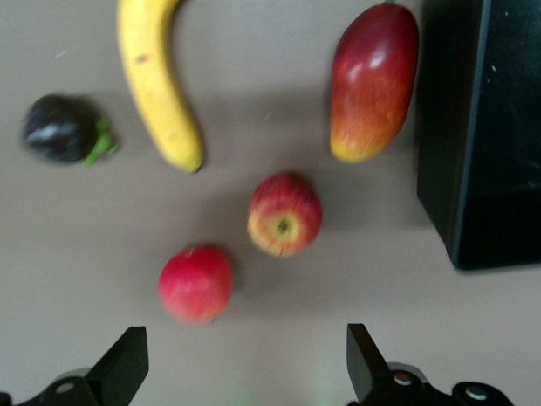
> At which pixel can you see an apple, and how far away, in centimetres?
<196, 285>, 34cm
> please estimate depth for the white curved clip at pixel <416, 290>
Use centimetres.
not in the image
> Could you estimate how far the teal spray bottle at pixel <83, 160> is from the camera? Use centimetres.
teal spray bottle not found
